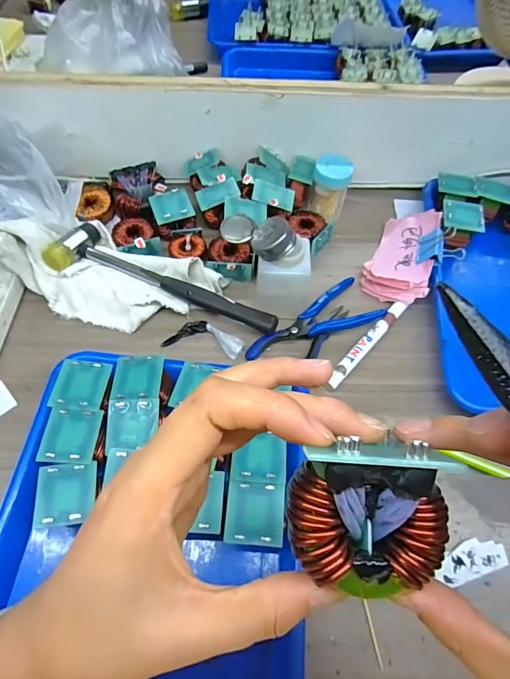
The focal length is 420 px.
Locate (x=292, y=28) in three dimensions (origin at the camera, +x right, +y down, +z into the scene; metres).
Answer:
(0.065, -0.539, 0.718)

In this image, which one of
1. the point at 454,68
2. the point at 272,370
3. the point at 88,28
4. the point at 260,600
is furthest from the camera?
the point at 454,68

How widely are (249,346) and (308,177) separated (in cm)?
23.1

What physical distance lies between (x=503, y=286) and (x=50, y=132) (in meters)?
0.58

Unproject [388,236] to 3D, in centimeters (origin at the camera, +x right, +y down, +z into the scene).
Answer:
(16.9, -13.1, 52.8)

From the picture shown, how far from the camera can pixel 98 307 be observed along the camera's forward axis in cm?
46.2

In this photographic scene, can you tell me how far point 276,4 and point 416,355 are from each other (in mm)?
717

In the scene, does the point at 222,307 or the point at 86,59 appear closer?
the point at 222,307

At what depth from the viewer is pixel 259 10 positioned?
2.468 ft

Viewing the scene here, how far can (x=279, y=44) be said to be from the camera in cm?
71.7

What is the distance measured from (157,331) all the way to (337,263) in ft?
0.77

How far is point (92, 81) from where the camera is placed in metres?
0.47

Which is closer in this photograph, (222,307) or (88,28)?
(222,307)

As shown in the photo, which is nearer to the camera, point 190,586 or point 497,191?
point 190,586

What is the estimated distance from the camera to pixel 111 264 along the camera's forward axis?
476 millimetres

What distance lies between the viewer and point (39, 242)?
0.46 metres

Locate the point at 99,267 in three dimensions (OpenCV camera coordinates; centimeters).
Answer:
(-17.8, -8.3, 47.6)

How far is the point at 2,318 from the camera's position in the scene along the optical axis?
437 millimetres

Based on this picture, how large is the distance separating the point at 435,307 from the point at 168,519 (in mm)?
422

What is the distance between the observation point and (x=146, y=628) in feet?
0.41

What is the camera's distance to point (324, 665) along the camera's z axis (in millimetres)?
319

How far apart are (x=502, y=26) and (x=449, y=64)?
0.784 feet

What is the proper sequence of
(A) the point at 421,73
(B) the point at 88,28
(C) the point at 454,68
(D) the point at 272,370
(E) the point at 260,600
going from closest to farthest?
(E) the point at 260,600 → (D) the point at 272,370 → (B) the point at 88,28 → (A) the point at 421,73 → (C) the point at 454,68
